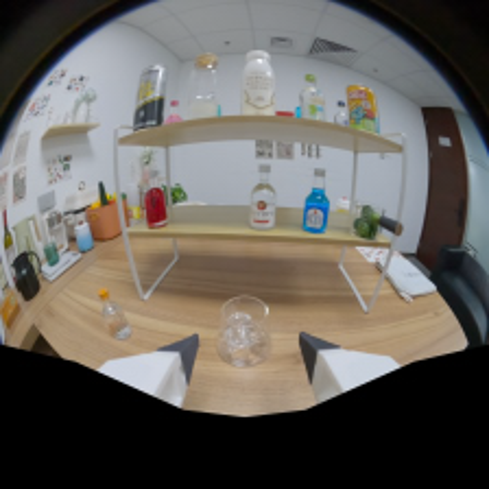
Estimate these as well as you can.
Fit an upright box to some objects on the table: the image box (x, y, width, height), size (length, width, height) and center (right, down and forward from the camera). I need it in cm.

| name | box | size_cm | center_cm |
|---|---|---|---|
| clear glass cup | [216, 295, 55, 72] | [7.8, 7.6, 7.1] | [-0.3, 13.1, 25.6] |

